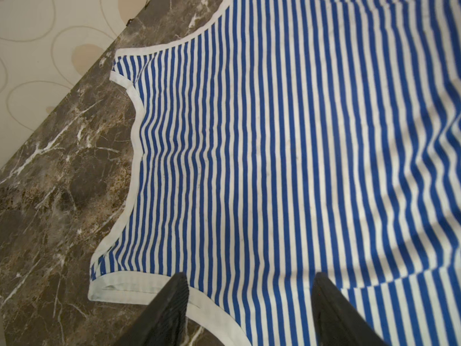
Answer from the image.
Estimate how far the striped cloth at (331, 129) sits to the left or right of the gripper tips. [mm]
74 mm right.
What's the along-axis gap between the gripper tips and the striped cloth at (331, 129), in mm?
Roughly 109 mm.
